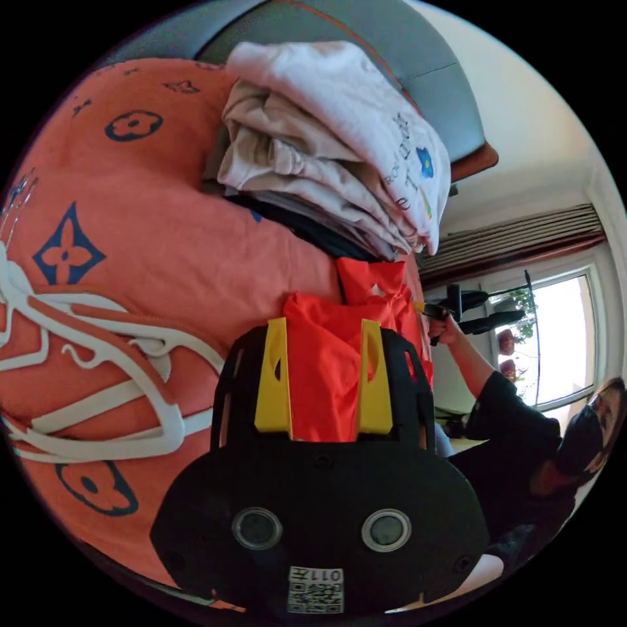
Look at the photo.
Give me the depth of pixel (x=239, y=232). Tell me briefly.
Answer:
14.6 centimeters.
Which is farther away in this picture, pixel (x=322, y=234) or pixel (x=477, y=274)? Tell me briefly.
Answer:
Pixel (x=477, y=274) is farther.
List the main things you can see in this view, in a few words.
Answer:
Folded clothes, hangers, red fabric, patterned bedding, gripper, person, window
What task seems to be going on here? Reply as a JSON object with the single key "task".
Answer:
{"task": "handling and sorting clothes on a bed"}
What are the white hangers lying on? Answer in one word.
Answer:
Bed
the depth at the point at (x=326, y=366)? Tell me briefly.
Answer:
Approximately 16.1 centimeters.
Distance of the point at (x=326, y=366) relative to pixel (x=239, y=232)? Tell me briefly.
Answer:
Close to 14.4 centimeters.
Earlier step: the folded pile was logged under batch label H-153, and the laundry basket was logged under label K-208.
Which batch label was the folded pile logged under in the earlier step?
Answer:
Batch label H-153
